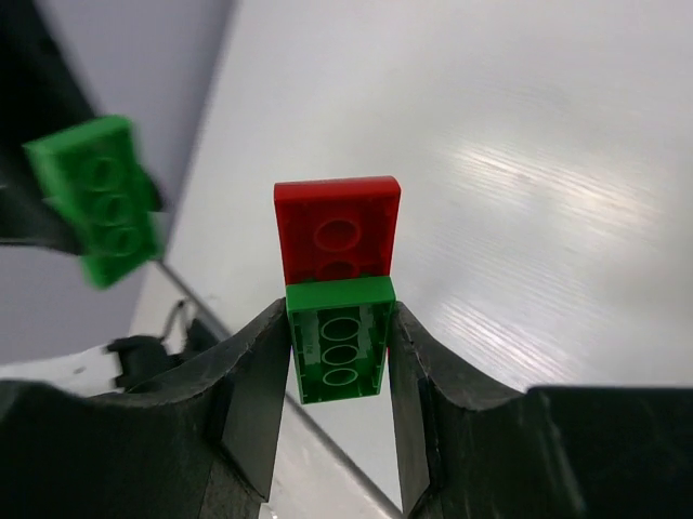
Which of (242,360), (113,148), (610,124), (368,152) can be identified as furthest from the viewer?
(368,152)

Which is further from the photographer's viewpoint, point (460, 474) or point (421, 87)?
point (421, 87)

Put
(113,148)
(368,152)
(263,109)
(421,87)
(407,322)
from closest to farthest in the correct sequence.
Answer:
(407,322), (113,148), (421,87), (368,152), (263,109)

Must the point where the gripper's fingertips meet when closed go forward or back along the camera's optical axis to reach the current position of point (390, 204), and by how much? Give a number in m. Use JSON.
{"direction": "back", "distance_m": 0.027}

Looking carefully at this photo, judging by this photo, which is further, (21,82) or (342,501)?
(342,501)

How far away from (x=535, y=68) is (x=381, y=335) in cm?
29.0

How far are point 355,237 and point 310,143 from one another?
1.348ft

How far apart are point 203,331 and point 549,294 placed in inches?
19.42

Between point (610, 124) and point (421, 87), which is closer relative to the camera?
point (610, 124)

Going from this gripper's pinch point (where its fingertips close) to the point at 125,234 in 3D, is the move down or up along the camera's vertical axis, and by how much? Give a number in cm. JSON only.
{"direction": "up", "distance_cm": 2.7}

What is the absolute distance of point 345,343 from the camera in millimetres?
147

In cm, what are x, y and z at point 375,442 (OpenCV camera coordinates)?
(2.0, 18.2, 41.5)

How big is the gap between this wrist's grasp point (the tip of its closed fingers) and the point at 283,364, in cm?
3.1

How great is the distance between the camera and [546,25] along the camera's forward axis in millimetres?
330

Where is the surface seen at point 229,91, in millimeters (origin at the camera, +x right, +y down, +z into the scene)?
(-194, -256, 652)

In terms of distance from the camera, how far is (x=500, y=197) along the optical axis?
34.5 cm

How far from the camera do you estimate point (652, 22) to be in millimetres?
283

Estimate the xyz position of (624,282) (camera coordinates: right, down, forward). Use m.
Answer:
(0.180, 0.017, 0.282)

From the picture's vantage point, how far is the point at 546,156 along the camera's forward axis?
0.323 meters

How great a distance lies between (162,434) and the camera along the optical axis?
0.051m

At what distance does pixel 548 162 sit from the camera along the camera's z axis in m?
0.322

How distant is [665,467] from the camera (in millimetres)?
30

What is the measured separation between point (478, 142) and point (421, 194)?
0.068 metres

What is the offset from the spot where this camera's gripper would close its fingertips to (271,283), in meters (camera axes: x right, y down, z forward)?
(-0.102, 0.016, 0.397)

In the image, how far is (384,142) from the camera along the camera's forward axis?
0.434 m

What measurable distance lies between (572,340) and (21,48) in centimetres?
34.7

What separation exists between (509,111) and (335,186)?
280mm
